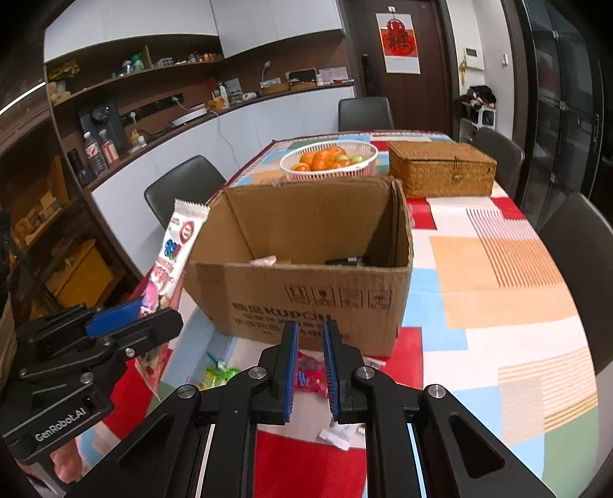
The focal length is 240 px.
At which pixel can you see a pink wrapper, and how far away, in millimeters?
(310, 377), 223 millimeters

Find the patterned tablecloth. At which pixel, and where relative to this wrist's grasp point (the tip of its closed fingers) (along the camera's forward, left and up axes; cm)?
(498, 267), offset (16.5, -30.5, 3.0)

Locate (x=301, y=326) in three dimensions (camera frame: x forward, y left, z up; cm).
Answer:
(22.5, 0.9, -6.1)

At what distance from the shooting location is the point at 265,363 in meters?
0.084

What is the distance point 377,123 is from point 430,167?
3.989 ft

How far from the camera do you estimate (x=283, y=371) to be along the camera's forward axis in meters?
0.079

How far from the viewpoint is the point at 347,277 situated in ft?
0.513

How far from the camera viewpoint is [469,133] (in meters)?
1.494

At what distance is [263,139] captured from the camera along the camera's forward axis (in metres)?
1.856

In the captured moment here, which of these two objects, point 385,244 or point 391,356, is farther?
point 385,244

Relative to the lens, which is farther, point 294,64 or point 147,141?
point 294,64

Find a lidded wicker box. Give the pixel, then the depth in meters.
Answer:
(441, 168), 0.416 meters

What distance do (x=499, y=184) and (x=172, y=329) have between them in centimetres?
78.4

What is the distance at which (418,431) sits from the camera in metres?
0.062

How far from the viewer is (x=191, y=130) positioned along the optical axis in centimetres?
110.6

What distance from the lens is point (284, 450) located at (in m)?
0.189

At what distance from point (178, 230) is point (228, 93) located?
8.130 feet

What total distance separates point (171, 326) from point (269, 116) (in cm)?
205.7

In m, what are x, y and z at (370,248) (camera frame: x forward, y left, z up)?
(0.315, -0.082, 0.022)

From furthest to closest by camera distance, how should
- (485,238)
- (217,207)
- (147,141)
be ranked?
1. (147,141)
2. (485,238)
3. (217,207)
